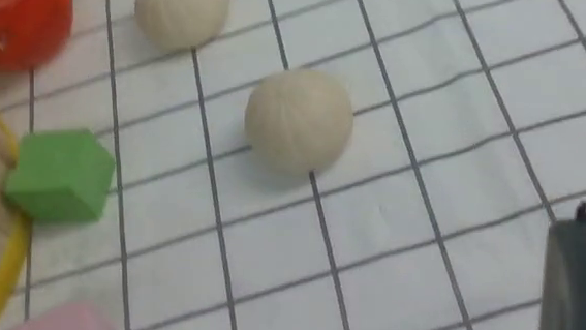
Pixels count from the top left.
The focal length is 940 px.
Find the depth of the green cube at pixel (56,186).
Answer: About 44.0 centimeters.
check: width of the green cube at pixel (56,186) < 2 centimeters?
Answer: No.
